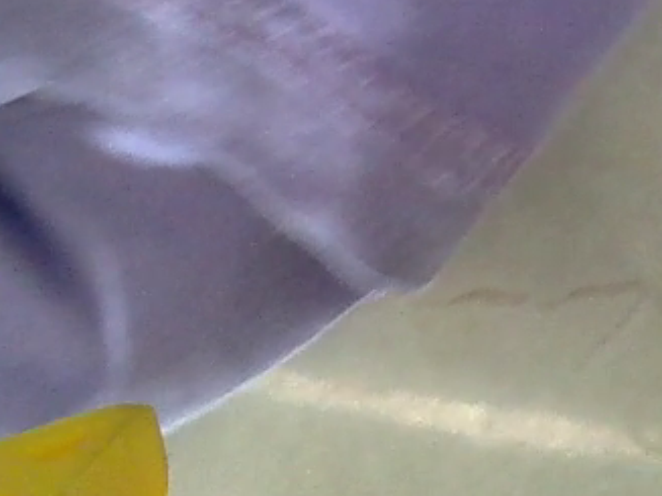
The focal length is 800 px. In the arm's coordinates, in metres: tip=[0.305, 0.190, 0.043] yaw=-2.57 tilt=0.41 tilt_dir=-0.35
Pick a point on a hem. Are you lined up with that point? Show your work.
Hem: at (387, 130)
Going straight down, the gripper lands at: (479, 350)
Offset right in the picture ≈ -0.011 m
Offset up in the picture ≈ 0.034 m
Picture right, in the arm's axes = (cos(yaw), sin(yaw)) = (cos(-2.57), sin(-2.57)) = (-0.841, -0.541)
Picture up, in the arm's axes = (-sin(yaw), cos(yaw)) = (0.541, -0.841)
Move = offset right × picture right + offset up × picture up = -0.011 × (-0.841, -0.541) + 0.034 × (0.541, -0.841) = (0.028, -0.023) m
New position = tip + move = (0.305, 0.190) + (0.028, -0.023) = (0.333, 0.167) m
Distance to move = √(0.028² + (-0.023)²) = 0.036 m
Lined up (within 0.02 m)? 0.036 ≥ 0.02, so no
